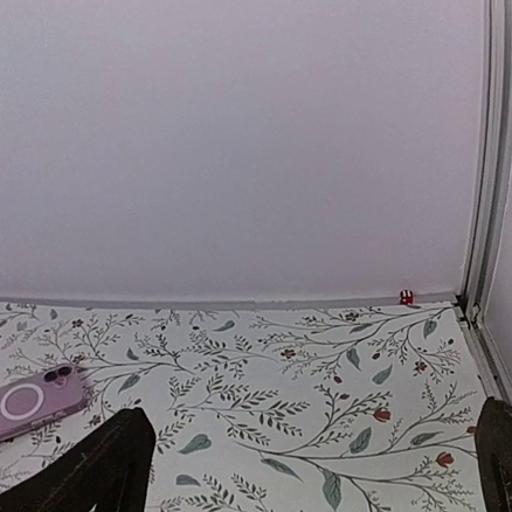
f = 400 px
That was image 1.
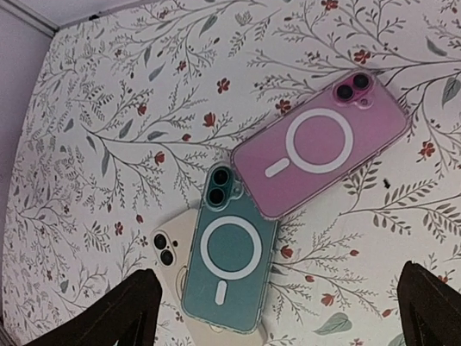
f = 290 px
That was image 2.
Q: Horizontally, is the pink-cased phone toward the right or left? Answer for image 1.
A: left
